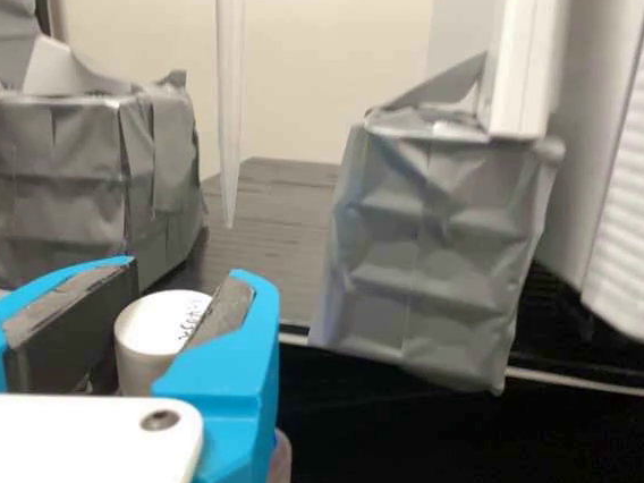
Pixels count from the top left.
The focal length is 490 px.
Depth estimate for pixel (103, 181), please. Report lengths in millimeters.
264 millimeters.
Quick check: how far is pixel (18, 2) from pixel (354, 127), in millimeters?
205 millimeters.
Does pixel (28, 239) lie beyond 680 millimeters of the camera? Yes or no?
No.
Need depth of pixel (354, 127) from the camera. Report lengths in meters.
0.208 meters.
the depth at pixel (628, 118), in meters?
0.197 meters.
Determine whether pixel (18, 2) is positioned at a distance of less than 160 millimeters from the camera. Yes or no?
No.
